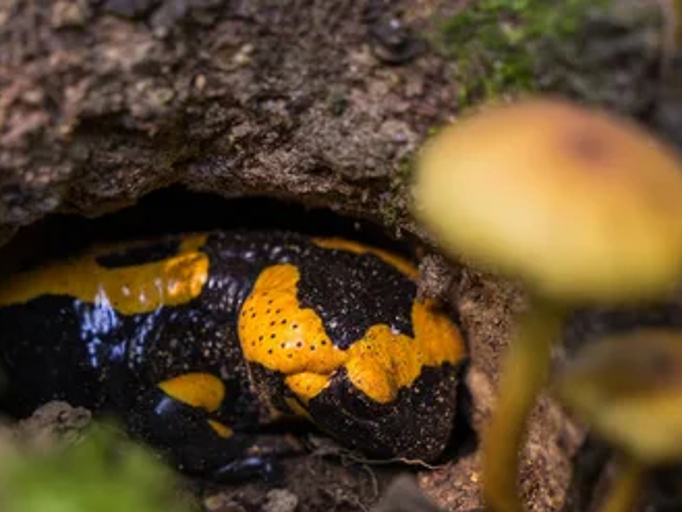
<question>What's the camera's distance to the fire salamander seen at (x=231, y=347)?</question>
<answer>28.1 cm</answer>
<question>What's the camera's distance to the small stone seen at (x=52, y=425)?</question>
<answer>23.1 cm</answer>
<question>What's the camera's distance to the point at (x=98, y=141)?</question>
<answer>18.5 cm</answer>
